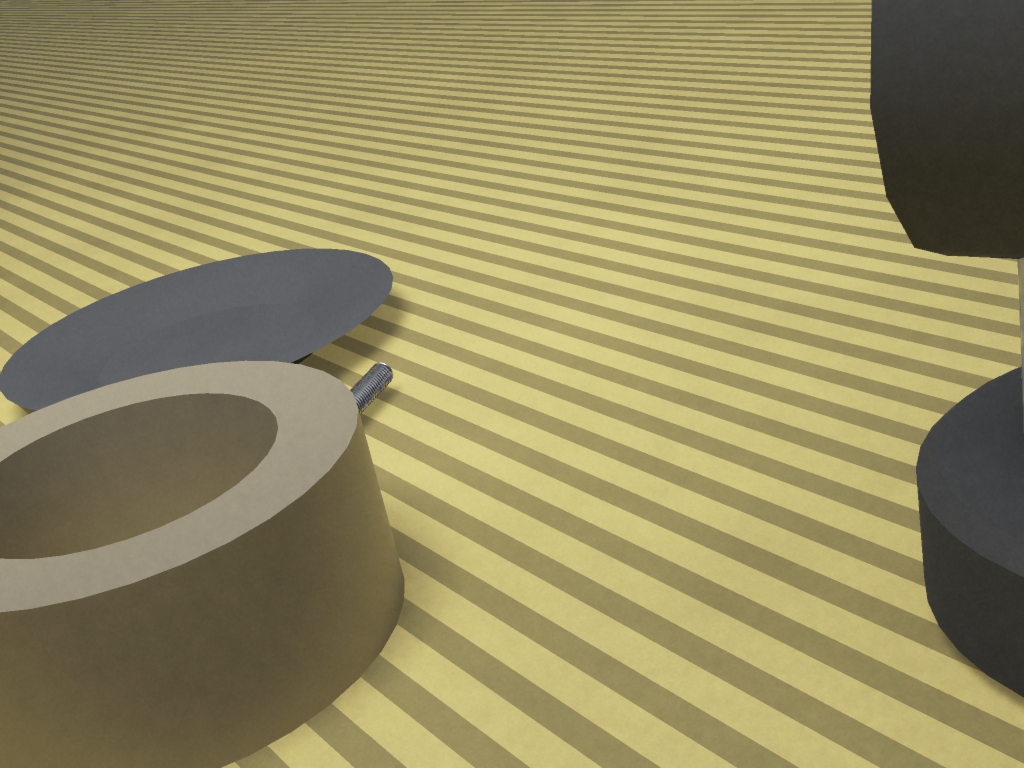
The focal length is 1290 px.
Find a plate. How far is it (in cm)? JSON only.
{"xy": [201, 321], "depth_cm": 52.3}
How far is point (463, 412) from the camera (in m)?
0.405
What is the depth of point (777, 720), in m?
0.250
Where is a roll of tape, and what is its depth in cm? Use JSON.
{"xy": [199, 589], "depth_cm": 25.6}
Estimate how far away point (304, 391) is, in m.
0.320
